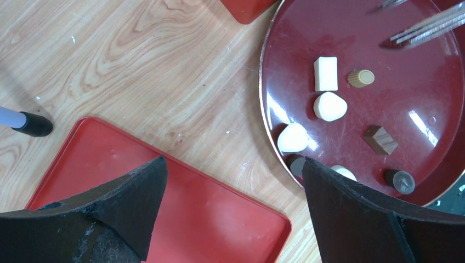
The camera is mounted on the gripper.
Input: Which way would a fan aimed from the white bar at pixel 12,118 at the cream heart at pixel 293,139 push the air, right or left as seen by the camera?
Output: right
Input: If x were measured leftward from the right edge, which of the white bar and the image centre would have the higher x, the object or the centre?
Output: the object
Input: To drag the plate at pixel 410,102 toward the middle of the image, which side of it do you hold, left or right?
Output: left
